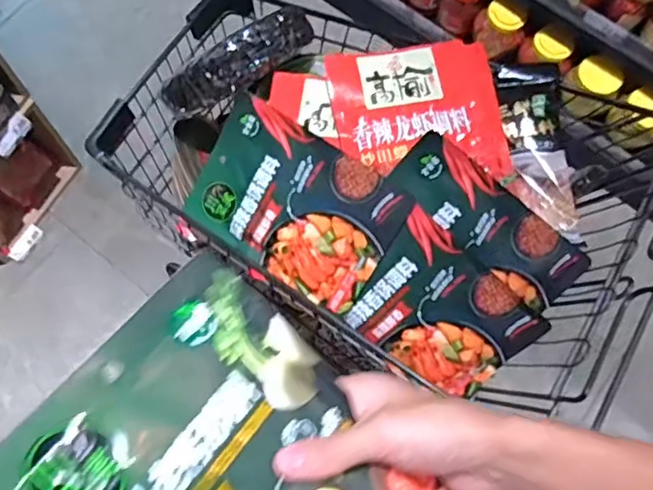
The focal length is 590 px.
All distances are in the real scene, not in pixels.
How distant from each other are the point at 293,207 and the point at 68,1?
138.8 centimetres

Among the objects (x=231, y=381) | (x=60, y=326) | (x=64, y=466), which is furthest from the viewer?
(x=60, y=326)

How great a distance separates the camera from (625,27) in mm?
1167

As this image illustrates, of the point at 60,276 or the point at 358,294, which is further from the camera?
the point at 60,276

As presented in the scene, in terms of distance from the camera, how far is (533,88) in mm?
706

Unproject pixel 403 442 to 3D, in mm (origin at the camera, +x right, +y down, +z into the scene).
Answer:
(44, 111, 334)

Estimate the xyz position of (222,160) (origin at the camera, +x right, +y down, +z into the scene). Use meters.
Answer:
(-0.121, -0.098, 0.681)

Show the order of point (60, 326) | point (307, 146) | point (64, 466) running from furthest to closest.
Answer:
1. point (60, 326)
2. point (307, 146)
3. point (64, 466)

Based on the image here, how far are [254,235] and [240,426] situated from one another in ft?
1.15

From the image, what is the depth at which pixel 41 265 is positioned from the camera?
1.40 metres

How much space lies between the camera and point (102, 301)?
55.23 inches

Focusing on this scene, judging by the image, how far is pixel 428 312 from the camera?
2.116 feet

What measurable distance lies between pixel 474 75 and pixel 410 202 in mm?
184

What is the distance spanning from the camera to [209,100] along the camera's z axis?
0.69m

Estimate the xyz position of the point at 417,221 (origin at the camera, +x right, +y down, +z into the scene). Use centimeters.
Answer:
(9.5, -2.4, 61.6)

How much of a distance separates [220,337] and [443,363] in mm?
365

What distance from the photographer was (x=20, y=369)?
4.239ft

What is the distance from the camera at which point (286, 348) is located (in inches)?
14.81

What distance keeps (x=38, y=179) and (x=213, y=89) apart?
91.3 cm

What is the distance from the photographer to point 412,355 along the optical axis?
66.3 centimetres

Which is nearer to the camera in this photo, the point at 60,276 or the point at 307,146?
the point at 307,146

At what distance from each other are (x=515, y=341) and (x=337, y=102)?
0.33 meters
